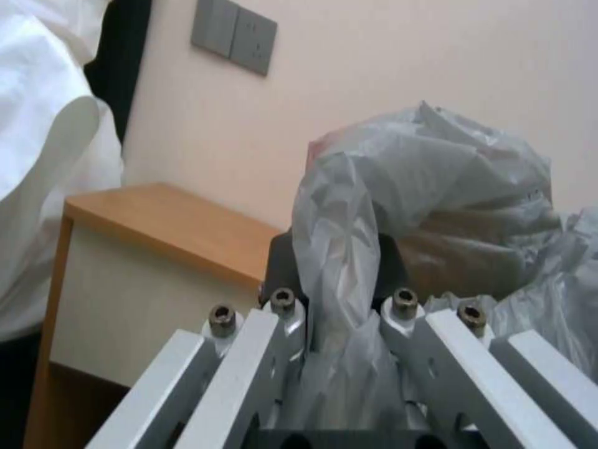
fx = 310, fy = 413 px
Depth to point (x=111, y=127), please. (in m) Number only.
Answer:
0.597
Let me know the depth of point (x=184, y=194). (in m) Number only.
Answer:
0.640
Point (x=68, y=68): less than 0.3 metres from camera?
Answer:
Yep.
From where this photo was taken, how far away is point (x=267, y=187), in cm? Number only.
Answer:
70.2
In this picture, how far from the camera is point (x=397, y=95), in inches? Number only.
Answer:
27.4
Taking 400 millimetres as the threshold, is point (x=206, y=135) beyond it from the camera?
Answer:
Yep.
